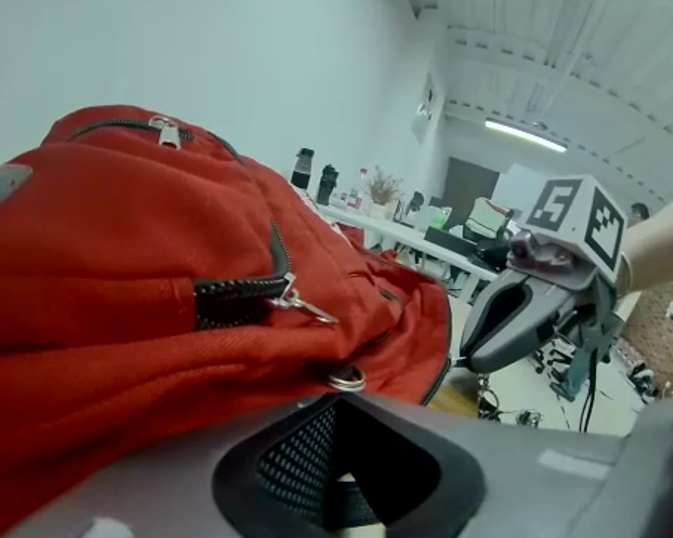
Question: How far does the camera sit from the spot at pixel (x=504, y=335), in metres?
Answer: 0.156 metres

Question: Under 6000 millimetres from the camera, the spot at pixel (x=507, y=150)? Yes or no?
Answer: Yes

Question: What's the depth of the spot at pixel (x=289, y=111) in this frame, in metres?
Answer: 0.982 metres

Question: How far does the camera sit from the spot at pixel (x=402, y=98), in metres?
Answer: 1.612 metres

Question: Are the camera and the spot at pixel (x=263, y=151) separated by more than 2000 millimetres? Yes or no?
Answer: No

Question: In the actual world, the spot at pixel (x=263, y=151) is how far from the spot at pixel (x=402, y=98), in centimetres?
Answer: 140.7 centimetres

